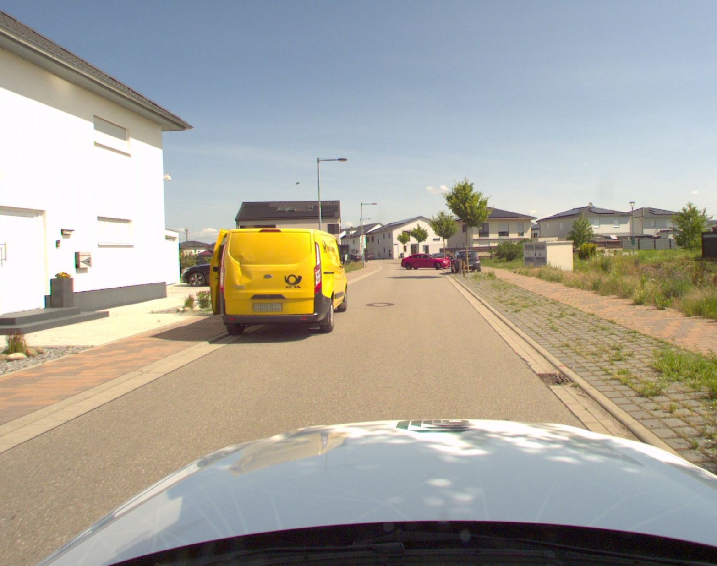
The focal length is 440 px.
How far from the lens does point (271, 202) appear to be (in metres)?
66.5

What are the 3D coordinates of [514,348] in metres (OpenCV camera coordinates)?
(2.48, 1.02, 6.77)

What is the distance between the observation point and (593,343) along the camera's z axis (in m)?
6.56

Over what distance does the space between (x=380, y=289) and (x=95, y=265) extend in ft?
30.7

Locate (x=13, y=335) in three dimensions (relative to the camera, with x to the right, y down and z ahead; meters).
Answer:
(-6.14, 0.90, 9.28)

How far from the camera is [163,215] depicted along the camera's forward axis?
15836mm

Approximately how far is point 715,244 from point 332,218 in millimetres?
45063

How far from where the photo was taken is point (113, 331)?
965 centimetres

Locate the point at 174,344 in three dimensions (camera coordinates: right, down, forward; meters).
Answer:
(-3.05, 1.00, 8.29)

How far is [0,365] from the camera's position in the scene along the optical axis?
7.12m

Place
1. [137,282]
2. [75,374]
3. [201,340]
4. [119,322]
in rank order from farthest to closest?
1. [137,282]
2. [119,322]
3. [201,340]
4. [75,374]

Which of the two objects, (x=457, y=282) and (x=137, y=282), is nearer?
(x=137, y=282)

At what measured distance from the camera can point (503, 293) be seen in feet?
46.2

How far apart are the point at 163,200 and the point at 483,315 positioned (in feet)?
37.4

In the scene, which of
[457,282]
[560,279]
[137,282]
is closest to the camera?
[137,282]

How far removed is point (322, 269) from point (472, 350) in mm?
3071

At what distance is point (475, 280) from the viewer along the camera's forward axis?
819 inches

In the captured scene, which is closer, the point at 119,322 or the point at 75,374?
the point at 75,374

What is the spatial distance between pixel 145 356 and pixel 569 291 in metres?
11.6

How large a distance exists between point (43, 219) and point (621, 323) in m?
12.7

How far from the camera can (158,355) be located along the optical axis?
7.40 metres

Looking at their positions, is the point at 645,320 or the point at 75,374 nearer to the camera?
the point at 75,374

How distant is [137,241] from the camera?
14.5m
